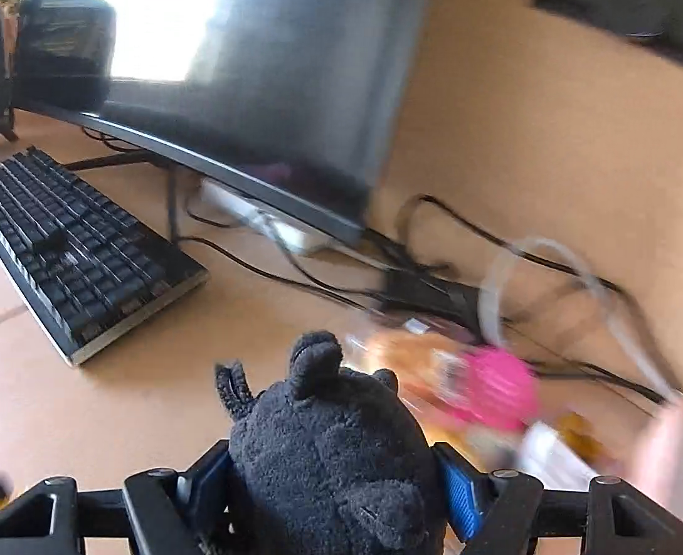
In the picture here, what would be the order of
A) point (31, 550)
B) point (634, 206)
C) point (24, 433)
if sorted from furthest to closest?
1. point (634, 206)
2. point (24, 433)
3. point (31, 550)

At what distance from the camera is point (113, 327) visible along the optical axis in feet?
1.031

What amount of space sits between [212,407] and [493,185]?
11.69 inches

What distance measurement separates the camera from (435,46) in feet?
1.283

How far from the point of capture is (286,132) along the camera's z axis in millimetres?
350

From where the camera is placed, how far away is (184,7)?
0.384 meters

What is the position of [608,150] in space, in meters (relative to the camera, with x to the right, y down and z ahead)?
(0.210, -0.109, 0.329)

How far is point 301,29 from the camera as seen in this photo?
32.2cm

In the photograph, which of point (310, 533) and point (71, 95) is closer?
point (310, 533)

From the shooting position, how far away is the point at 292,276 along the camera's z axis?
0.456 meters

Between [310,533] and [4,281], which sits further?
[4,281]

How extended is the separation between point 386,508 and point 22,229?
1.465 feet

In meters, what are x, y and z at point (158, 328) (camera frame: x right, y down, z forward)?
(-0.146, 0.037, 0.361)

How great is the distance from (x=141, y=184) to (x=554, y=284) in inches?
19.50

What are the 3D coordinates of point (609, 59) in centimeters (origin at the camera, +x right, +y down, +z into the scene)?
(20.5, -17.9, 30.1)

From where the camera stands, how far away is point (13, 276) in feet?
1.154

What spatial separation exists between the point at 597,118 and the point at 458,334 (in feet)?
0.694

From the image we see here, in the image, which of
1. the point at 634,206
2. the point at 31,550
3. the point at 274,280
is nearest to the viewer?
the point at 31,550

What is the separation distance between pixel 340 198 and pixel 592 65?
23.0 cm

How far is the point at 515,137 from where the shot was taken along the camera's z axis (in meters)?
0.377

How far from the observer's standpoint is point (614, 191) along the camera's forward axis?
0.336 meters

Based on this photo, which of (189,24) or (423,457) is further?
(189,24)

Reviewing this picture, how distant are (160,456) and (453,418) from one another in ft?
0.650
